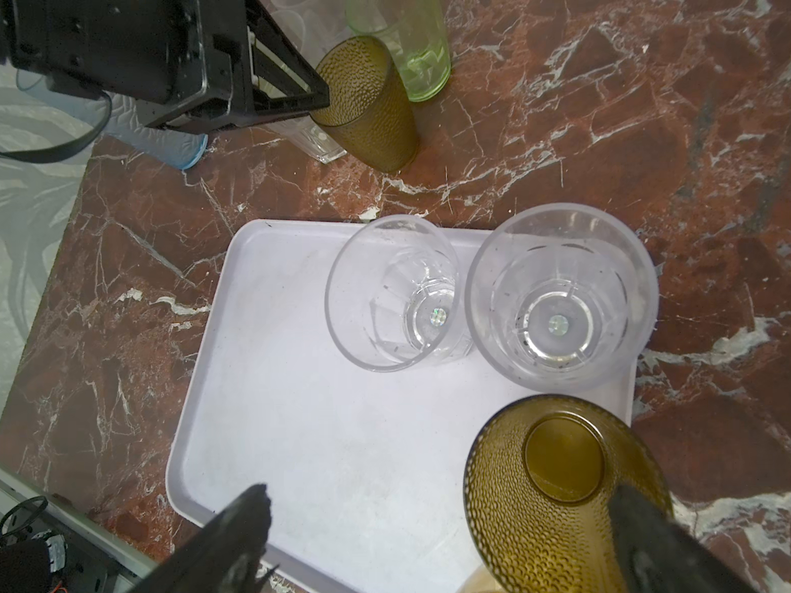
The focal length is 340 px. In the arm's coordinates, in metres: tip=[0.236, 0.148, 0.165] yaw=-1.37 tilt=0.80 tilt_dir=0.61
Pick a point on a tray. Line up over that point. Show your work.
Tray: pixel (355, 441)
Spot straight below the gripper: (492, 459)
Gap right in the image ~ -0.129 m
Gap up in the image ~ -0.004 m
Image right, in the arm's axes = (cos(yaw), sin(yaw)) = (cos(-1.37), sin(-1.37)) = (0.199, -0.980)
Image up, in the arm's axes = (-sin(yaw), cos(yaw)) = (0.980, 0.199)
Move = gap right * image right + gap up * image up = -0.129 * (0.199, -0.980) + (-0.004) * (0.980, 0.199) = (-0.030, 0.126) m
Target = tip + move = (0.236, 0.148) + (-0.030, 0.126) = (0.206, 0.274) m
Length of the move = sqrt((-0.030)**2 + 0.126**2) = 0.130 m
Lined up already (within 0.02 m)? 0.130 >= 0.02, so no
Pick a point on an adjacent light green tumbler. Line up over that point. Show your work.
Adjacent light green tumbler: pixel (423, 62)
Spot straight below the gripper: (492, 459)
Gap right in the image ~ -0.053 m
Gap up in the image ~ 0.283 m
Image right, in the arm's axes = (cos(yaw), sin(yaw)) = (cos(-1.37), sin(-1.37)) = (0.199, -0.980)
Image up, in the arm's axes = (-sin(yaw), cos(yaw)) = (0.980, 0.199)
Move = gap right * image right + gap up * image up = -0.053 * (0.199, -0.980) + 0.283 * (0.980, 0.199) = (0.267, 0.108) m
Target = tip + move = (0.236, 0.148) + (0.267, 0.108) = (0.503, 0.256) m
Length of the move = sqrt(0.267**2 + 0.108**2) = 0.288 m
Lined up already (within 0.02 m)? 0.288 >= 0.02, so no
